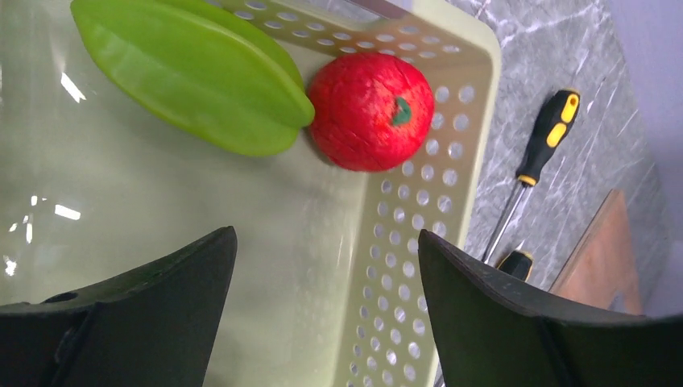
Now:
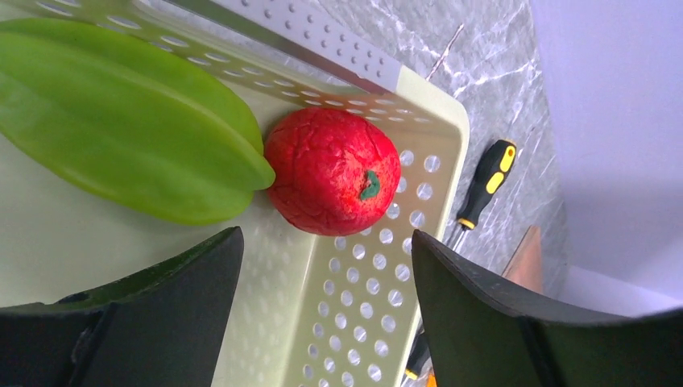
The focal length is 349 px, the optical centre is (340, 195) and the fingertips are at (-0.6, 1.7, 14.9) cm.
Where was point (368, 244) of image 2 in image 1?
[411, 183]
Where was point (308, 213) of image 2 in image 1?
[347, 145]
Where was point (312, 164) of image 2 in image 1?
[346, 96]
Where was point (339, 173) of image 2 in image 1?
[370, 101]
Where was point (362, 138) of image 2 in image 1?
[390, 69]
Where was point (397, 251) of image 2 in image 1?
[438, 186]
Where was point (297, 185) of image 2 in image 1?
[335, 117]
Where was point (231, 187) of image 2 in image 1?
[278, 120]
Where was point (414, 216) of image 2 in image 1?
[452, 149]
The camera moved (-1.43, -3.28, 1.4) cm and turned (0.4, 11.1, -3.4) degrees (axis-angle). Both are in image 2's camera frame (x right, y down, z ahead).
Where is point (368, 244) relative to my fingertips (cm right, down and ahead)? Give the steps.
Match in image 1: (411, 183)
Lens distortion: small
Corrected for the turn = (411, 183) rotated by (-0.4, -11.1, 3.4) degrees = (343, 188)
Shift in y = 188 - 244 = -56 px
Pixels from centre = 188 - 195 = -7 px
Depth = (focal length · move down - pixels from centre · move ahead) / shift = (349 · (-3.28) - (-7) · 1.4) / (-56) = (-1144.72 - (-9.8)) / (-56) = -1134.92 / (-56) = 20.3 cm
Right of the camera = (x - centre x) · depth / focal length = (368 - 340) · 20.3 / 349 = 1.6 cm
Down from the camera = (y - centre y) · depth / focal length = (244 - 195) · 20.3 / 349 = 2.9 cm
Offset = (right, down, depth) - fingertips = (1.6, 2.9, 20.3) - (-0.6, 1.7, 14.9) = (2.2, 1.2, 5.4) cm
Is that point where the fingertips would close? no
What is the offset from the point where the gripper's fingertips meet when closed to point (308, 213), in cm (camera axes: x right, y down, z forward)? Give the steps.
Match in image 1: (347, 145)
Lens distortion: small
Corrected for the turn = (347, 145) rotated by (-0.4, -11.1, 3.4) degrees = (282, 145)
Shift in y = 145 - 213 = -68 px
Pixels from centre = 145 - 195 = -50 px
Depth = (focal length · move down - pixels from centre · move ahead) / shift = (349 · (-3.28) - (-50) · 1.4) / (-68) = (-1144.72 - (-70)) / (-68) = -1074.72 / (-68) = 15.8 cm
Right of the camera = (x - centre x) · depth / focal length = (308 - 340) · 15.8 / 349 = -1.4 cm
Down from the camera = (y - centre y) · depth / focal length = (213 - 195) · 15.8 / 349 = 0.8 cm
Offset = (right, down, depth) - fingertips = (-1.4, 0.8, 15.8) - (-0.6, 1.7, 14.9) = (-0.8, -0.9, 0.9) cm
Is that point where the fingertips would close? maybe
